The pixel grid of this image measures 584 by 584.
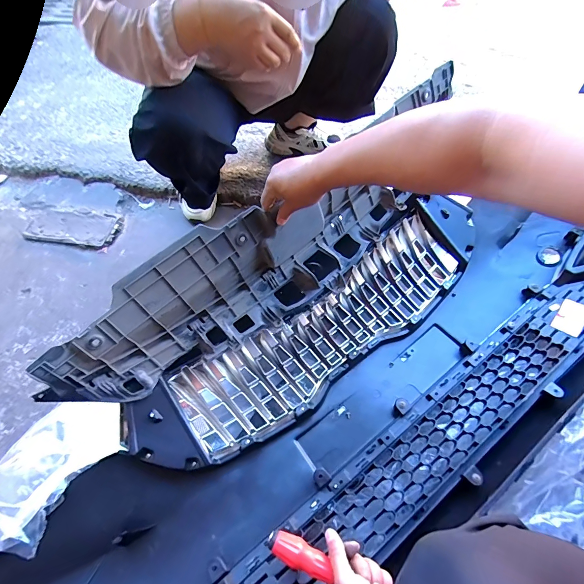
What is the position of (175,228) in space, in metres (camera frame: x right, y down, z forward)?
(-0.331, -0.180, 0.940)

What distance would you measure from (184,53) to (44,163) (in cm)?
86.0

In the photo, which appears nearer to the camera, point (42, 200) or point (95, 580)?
point (95, 580)

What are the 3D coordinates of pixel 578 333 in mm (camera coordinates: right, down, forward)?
(555, 81, 642)

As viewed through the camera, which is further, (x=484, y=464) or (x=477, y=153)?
(x=484, y=464)

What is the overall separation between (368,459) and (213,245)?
18.02 inches

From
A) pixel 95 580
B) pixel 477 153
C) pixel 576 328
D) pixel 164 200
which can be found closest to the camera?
pixel 477 153

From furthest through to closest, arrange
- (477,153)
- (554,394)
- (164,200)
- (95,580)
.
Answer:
(164,200), (554,394), (95,580), (477,153)

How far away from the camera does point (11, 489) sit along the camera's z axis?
1.688 ft

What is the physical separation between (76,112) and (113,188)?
50.5cm

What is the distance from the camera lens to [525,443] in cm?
57.9

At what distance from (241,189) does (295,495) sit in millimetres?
780

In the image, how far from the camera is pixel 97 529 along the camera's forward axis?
1.738 ft

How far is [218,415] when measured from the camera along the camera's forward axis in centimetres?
64.2

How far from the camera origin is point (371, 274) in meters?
0.764

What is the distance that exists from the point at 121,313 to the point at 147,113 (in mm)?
359

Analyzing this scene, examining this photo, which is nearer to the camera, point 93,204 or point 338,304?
point 338,304

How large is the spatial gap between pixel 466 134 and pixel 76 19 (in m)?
0.631

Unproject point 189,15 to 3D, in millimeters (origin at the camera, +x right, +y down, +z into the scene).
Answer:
(-150, -405, 486)

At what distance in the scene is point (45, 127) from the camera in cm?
121.9

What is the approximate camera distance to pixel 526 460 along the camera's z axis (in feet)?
1.722

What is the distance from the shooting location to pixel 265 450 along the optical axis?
0.619 m

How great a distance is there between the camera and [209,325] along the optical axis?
616mm
